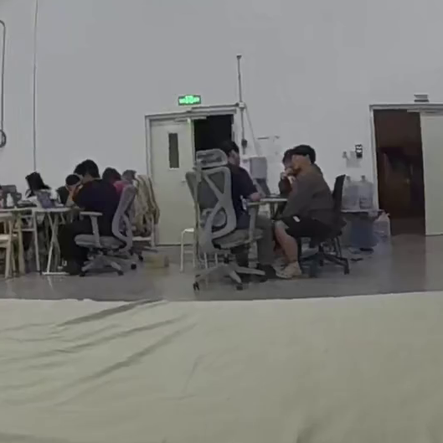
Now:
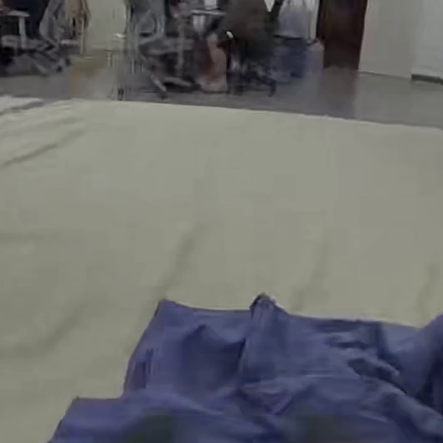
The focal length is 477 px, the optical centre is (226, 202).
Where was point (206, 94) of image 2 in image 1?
[282, 281]
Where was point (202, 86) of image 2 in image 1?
[276, 273]
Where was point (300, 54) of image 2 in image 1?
[367, 228]
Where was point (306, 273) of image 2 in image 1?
out of view
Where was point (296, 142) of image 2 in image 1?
[384, 324]
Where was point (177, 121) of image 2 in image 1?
[263, 317]
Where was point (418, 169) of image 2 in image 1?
out of view
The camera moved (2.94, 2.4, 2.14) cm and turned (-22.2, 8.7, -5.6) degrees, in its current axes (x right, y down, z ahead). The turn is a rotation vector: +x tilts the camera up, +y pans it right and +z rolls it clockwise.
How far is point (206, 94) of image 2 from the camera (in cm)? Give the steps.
In image 1: (282, 281)
Lens distortion: small
Corrected for the turn = (282, 281) rotated by (22.2, -8.7, 5.6) degrees = (210, 95)
Parallax in x = 210 - 206 = 4 px, too small to triangulate
Depth ≈ 429.8 cm
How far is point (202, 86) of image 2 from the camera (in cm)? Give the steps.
In image 1: (276, 273)
Lens distortion: small
Corrected for the turn = (276, 273) rotated by (22.2, -8.7, 5.6) degrees = (205, 86)
Parallax in x = 205 - 202 = 3 px, too small to triangulate
Depth ≈ 436.1 cm
